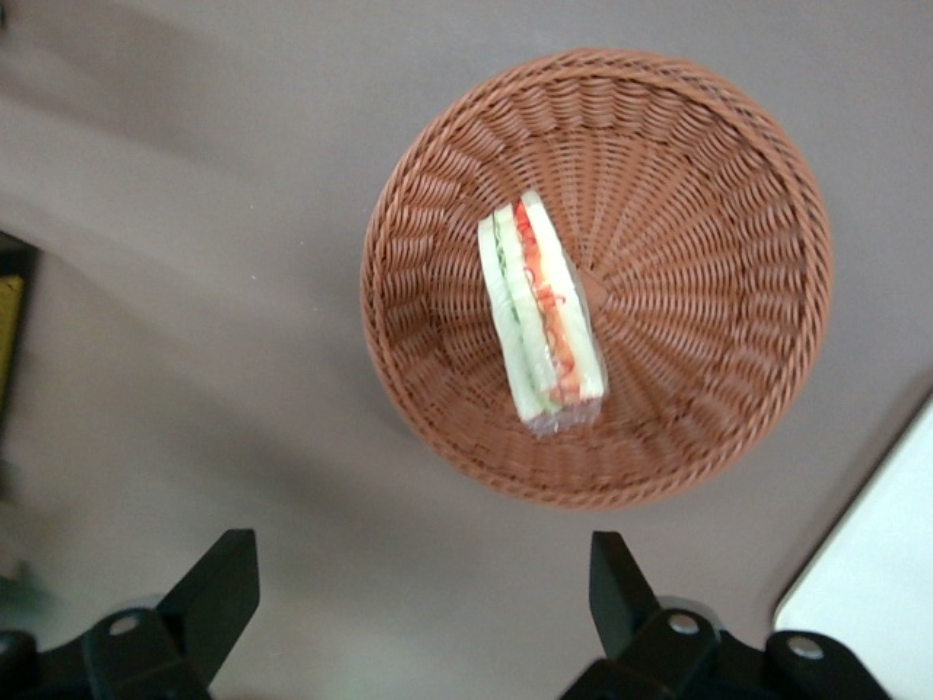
[request] For the longest reach from an image edge to the reddish-brown wicker basket at (728,219), should the arm enter from the left or right edge?
[reply] left
[request] With x growing to the right, is centre_x minus the cream-white tray at (875,569)'s x greater than zero?
[reply] no
[request] If you stood behind the camera looking the way it points, which hand would be on the side of the reddish-brown wicker basket at (728,219): right or left?
[reply] right
[request] If this photo were mirrored side-to-side, on which side of centre would the cream-white tray at (875,569) be: left or right?
[reply] left
